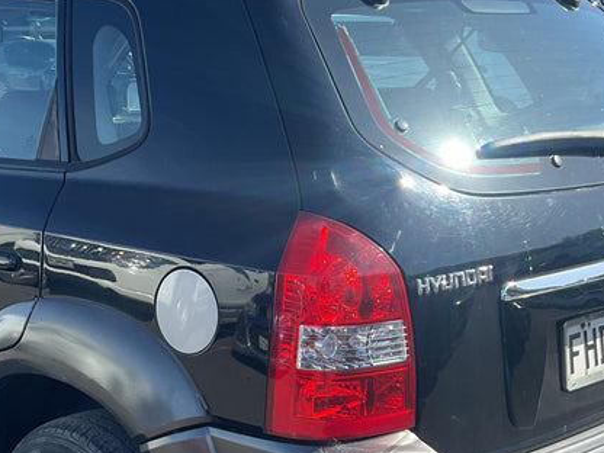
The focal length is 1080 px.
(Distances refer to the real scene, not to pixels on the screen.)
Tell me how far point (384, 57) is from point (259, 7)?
12.8 inches

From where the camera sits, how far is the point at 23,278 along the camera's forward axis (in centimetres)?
272

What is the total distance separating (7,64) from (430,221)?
1.41 metres

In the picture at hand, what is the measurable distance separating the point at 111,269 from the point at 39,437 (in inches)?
20.3

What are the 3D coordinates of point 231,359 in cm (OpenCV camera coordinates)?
(-15, 28, 228)

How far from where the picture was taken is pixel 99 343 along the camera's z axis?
248cm

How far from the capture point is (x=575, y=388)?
2644 millimetres

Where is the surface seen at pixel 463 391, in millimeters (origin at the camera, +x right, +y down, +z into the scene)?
(346, 356, 2372)

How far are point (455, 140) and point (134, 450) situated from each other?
1.04 metres

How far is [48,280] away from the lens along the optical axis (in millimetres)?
2654

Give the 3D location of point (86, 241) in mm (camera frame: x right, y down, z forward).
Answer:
(-519, 36, 2571)

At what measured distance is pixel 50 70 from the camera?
2925 millimetres

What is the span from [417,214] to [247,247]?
0.37 meters

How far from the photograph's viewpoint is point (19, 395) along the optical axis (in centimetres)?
290

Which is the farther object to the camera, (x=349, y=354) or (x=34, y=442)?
(x=34, y=442)

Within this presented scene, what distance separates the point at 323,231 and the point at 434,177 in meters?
0.33

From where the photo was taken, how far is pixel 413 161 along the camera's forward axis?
244 centimetres

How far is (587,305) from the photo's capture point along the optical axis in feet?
8.62

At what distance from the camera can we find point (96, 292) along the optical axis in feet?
8.31

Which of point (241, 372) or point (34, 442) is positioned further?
point (34, 442)
